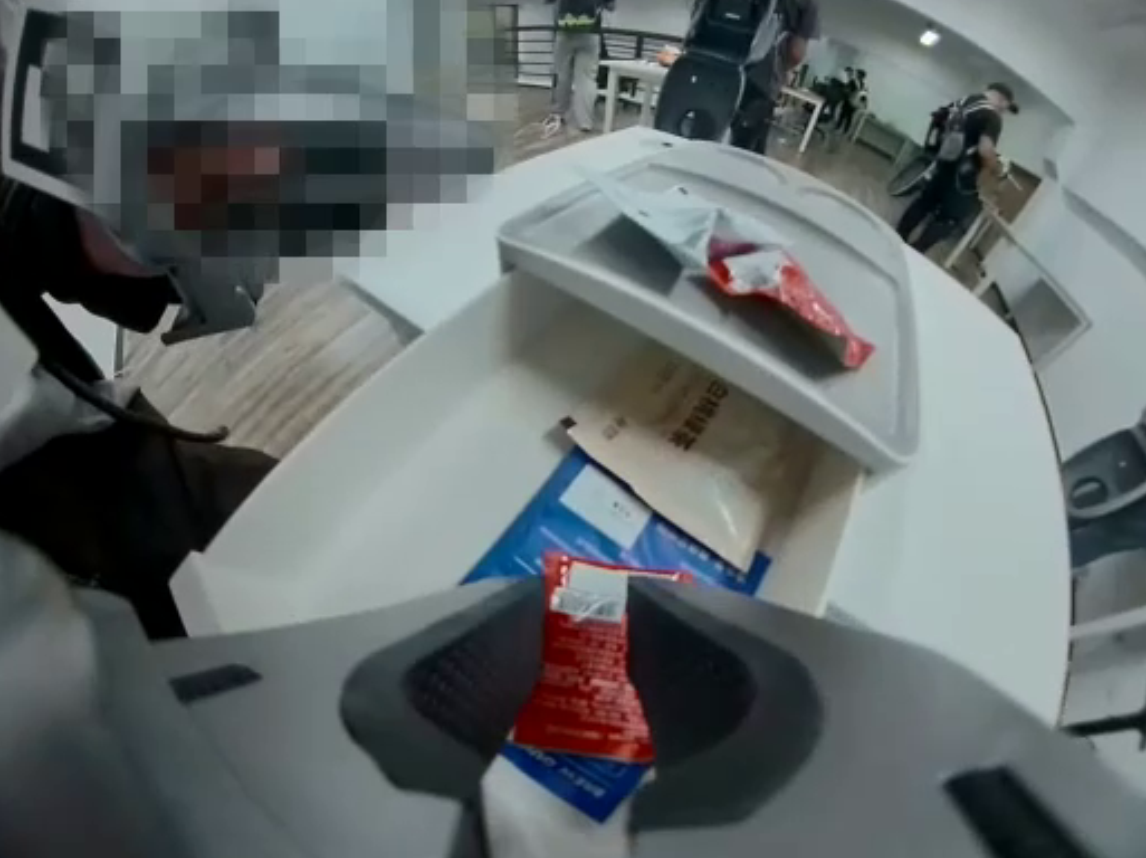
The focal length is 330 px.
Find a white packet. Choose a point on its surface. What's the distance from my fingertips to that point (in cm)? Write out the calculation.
Where the fingertips would meet: pixel (567, 566), depth ≈ 10.7 cm
White packet: pixel (711, 459), depth ≈ 15.1 cm
Forward = object depth - fingertip depth = 15.1 - 10.7 = 4.4 cm
Right of the fingertips ≈ 6.4 cm
Down from the fingertips ≈ -2.9 cm
Straight-line distance = √(forward² + right² + down²) = √(4.4² + 6.4² + (-2.9)²) = 8.3 cm
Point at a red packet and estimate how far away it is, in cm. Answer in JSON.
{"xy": [581, 709], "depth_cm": 10.2}
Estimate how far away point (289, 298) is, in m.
1.257
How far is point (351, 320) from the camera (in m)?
1.204
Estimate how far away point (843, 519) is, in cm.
9.4
